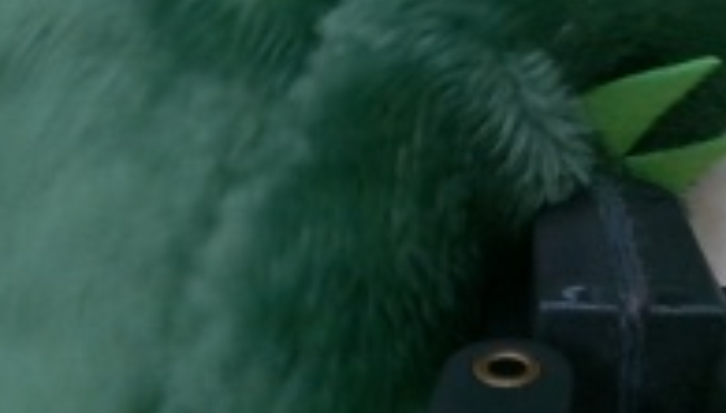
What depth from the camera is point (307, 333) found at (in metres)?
0.092

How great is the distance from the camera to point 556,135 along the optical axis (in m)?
0.091

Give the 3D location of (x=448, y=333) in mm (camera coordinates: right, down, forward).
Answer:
(10, 14, 91)

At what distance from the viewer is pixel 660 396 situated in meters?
0.075

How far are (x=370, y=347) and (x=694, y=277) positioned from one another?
0.118 feet

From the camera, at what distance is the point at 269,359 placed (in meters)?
0.093

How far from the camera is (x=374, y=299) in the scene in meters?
0.091

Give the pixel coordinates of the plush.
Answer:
[214,146]

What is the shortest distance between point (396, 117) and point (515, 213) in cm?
1.7

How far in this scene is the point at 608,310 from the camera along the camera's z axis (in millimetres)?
75

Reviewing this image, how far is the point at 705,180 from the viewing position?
0.428 ft

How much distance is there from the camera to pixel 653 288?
0.076 meters

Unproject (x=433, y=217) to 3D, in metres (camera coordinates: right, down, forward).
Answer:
(0.008, 0.001, 0.091)

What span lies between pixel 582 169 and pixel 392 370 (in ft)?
0.104
